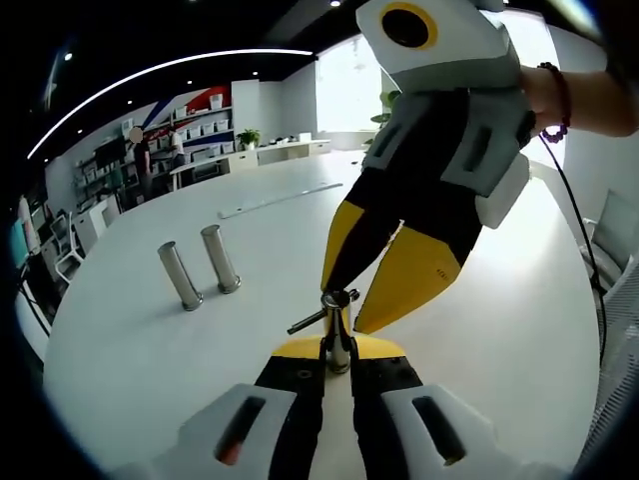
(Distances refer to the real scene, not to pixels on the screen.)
est. distance pixel (214, 371) to pixel (343, 209) = 14.0 cm
closest between pixel (214, 371) and pixel (164, 296) = pixel (214, 371)
closer to camera (pixel (461, 180) vs pixel (153, 228)) = pixel (461, 180)
